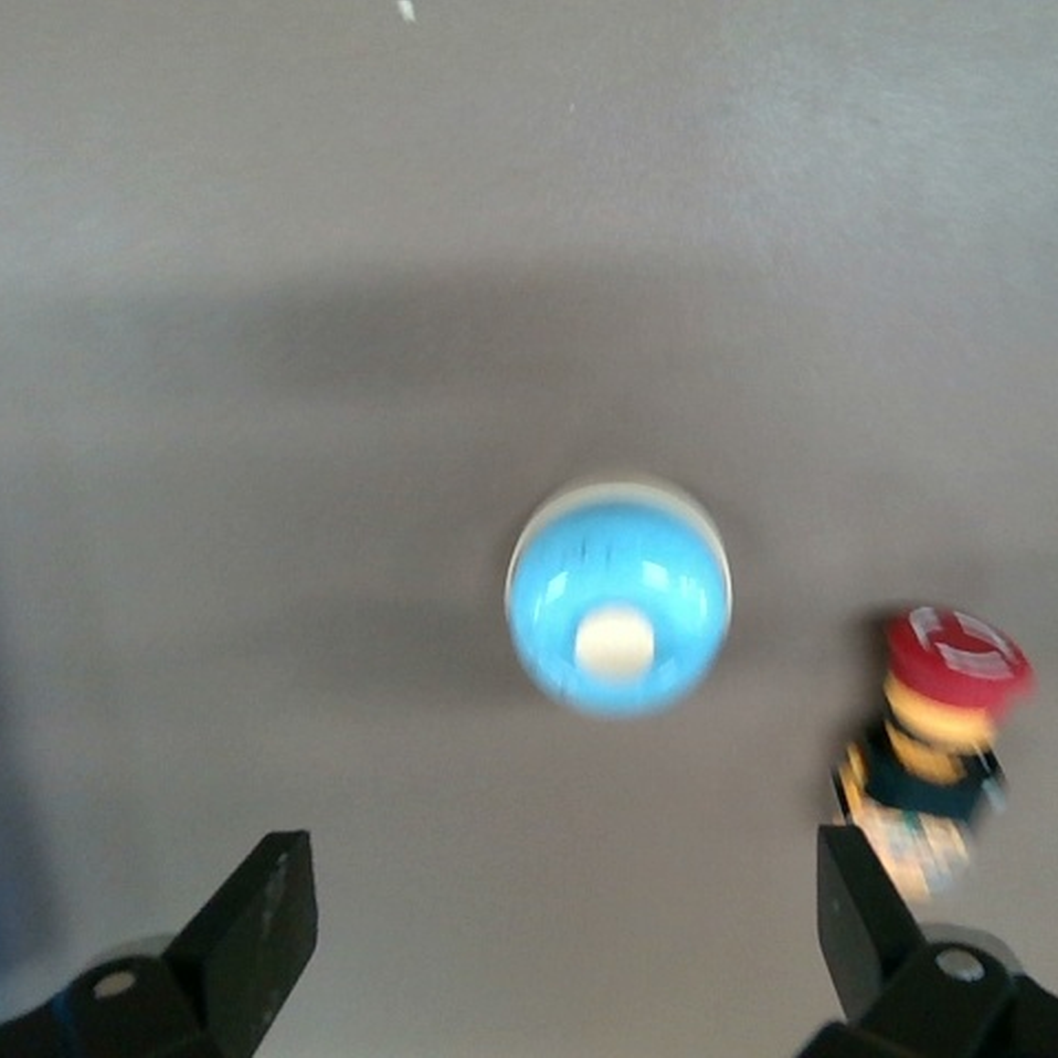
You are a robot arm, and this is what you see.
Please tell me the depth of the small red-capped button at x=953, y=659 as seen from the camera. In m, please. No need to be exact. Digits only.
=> 0.23
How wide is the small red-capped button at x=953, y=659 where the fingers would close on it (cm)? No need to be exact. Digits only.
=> 4
